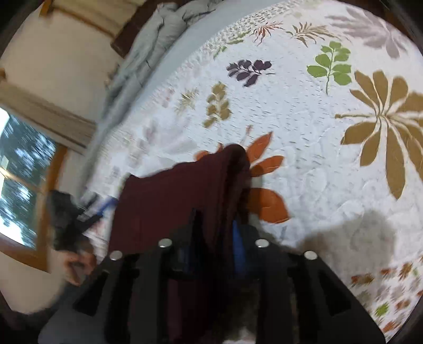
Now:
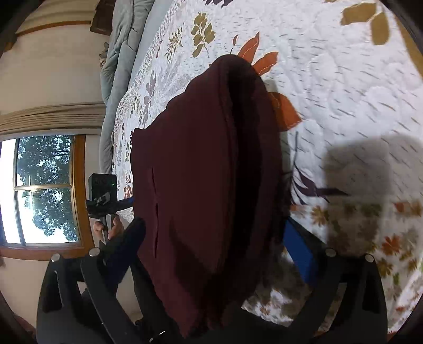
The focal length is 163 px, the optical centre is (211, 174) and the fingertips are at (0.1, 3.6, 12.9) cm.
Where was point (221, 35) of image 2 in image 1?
[236, 118]
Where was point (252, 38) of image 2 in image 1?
[265, 135]
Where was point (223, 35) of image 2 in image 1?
[238, 118]
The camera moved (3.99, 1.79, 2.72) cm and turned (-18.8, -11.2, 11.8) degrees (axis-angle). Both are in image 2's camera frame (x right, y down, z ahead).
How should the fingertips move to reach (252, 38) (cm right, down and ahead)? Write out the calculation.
Match in image 1: (265, 135)
Lens distortion: too large to triangulate
Depth by eye ≈ 11.9 cm
Right of the camera ≈ 4.3 cm
Down from the camera ≈ -13.9 cm
From the fingertips = (right, down, depth) - fingertips = (4.3, -13.9, 11.9) - (0.1, 3.6, 12.9) = (4.2, -17.5, -1.0) cm
Would the fingertips close on that exact spot? no
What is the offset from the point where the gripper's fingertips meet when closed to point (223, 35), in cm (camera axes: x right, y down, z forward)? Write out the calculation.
Match in image 1: (238, 118)
Lens distortion: too large to triangulate
Depth by eye ≈ 16.4 cm
Right of the camera ≈ 1.7 cm
Down from the camera ≈ -19.4 cm
From the fingertips = (right, down, depth) - fingertips = (1.7, -19.4, 16.4) - (0.1, 3.6, 12.9) = (1.6, -23.0, 3.5) cm
Would the fingertips close on that exact spot? no
